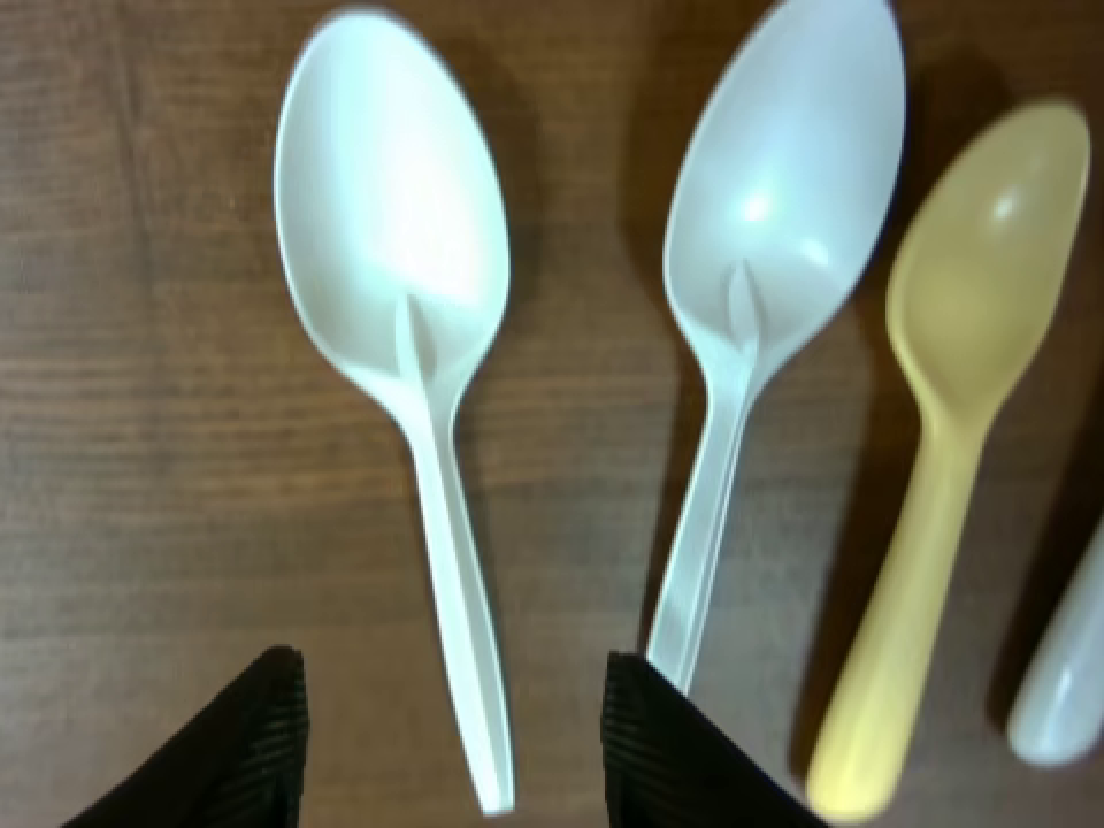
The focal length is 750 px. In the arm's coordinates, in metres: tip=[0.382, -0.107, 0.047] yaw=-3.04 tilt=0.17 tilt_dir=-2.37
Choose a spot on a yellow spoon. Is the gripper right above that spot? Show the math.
Yellow spoon: pixel (990, 240)
Going straight down, the gripper lands at: (418, 503)
Gap right in the image: about 0.100 m
Gap up in the image: about 0.051 m
Image right, in the arm's axes = (cos(yaw), sin(yaw)) = (cos(-3.04), sin(-3.04)) = (-0.995, -0.101)
Image up, in the arm's axes = (-sin(yaw), cos(yaw)) = (0.101, -0.995)
Move = gap right * image right + gap up * image up = 0.100 * (-0.995, -0.101) + 0.051 * (0.101, -0.995) = (-0.094, -0.061) m
Goal = tip + move = (0.382, -0.107) + (-0.094, -0.061) = (0.288, -0.168) m
Length of the move = sqrt((-0.094)^2 + (-0.061)^2) = 0.112 m
Lined up (within 0.02 m)? 0.112 >= 0.02, so no
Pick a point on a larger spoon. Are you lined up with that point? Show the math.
Larger spoon: pixel (392, 215)
Going straight down, the gripper lands at: (418, 503)
Gap right in the image: about -0.003 m
Gap up in the image: about 0.055 m
Image right, in the arm's axes = (cos(yaw), sin(yaw)) = (cos(-3.04), sin(-3.04)) = (-0.995, -0.101)
Image up, in the arm's axes = (-sin(yaw), cos(yaw)) = (0.101, -0.995)
Move = gap right * image right + gap up * image up = -0.003 * (-0.995, -0.101) + 0.055 * (0.101, -0.995) = (0.009, -0.054) m
Goal = tip + move = (0.382, -0.107) + (0.009, -0.054) = (0.391, -0.161) m
Length of the move = sqrt(0.009^2 + (-0.054)^2) = 0.055 m
Lined up (within 0.02 m)? 0.055 >= 0.02, so no
